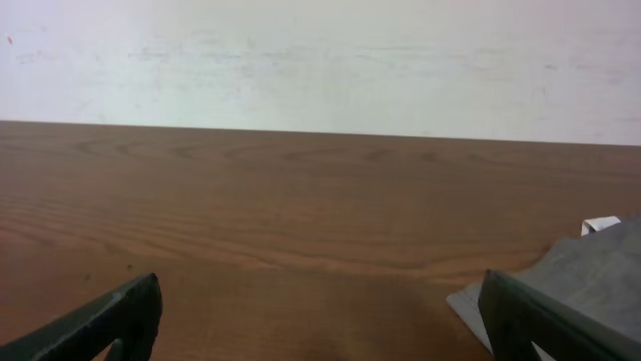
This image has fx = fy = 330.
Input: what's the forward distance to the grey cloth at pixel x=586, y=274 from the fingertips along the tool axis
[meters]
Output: 0.172 meters
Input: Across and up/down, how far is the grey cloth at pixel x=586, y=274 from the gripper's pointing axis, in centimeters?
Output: 25.6 centimeters to the right; 13.9 centimeters down
